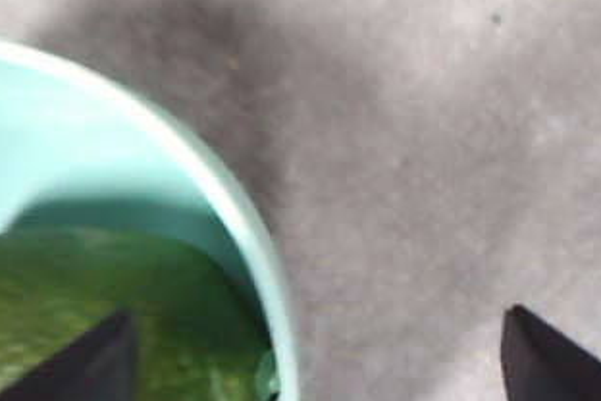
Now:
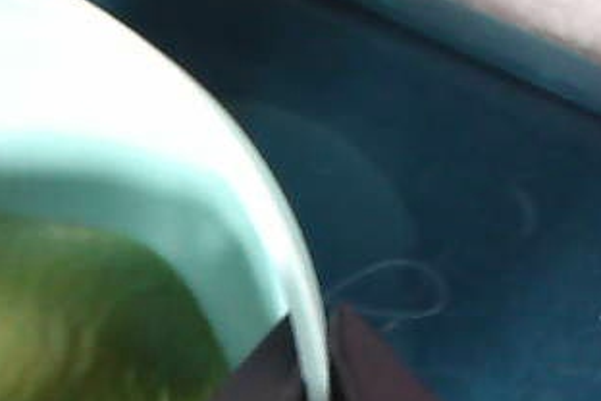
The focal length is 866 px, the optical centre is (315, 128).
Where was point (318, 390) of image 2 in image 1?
moved
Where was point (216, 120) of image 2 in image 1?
moved
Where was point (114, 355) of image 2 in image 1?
moved
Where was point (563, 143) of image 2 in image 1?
out of view
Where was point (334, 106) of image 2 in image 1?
out of view
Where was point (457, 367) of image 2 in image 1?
out of view
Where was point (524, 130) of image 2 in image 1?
out of view
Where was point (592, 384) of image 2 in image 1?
out of view
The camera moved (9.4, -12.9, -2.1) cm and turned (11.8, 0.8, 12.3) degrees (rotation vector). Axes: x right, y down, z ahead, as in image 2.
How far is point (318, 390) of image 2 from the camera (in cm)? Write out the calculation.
Match in image 1: it moved, so can't triangulate
Depth by eye ≈ 10.1 cm
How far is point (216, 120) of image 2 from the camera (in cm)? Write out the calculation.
Match in image 1: it moved, so can't triangulate
Depth by eye ≈ 10.3 cm
